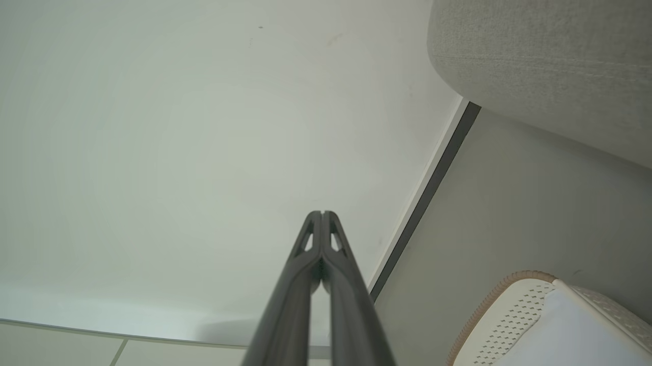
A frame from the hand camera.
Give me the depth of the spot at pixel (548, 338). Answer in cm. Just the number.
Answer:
38
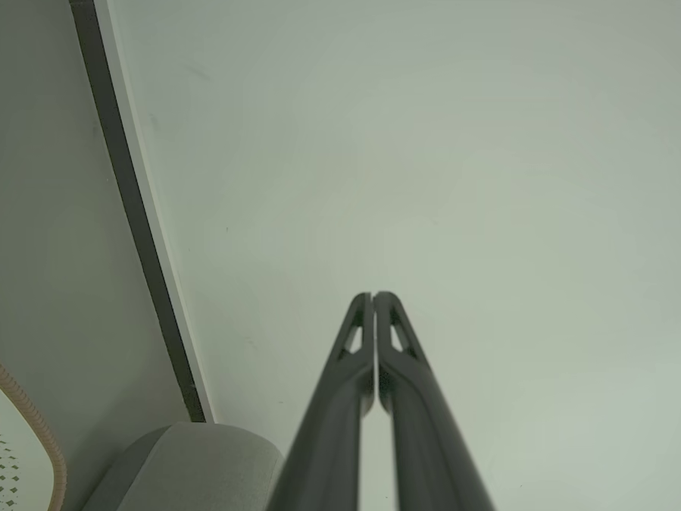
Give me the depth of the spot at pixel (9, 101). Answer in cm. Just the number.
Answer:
52
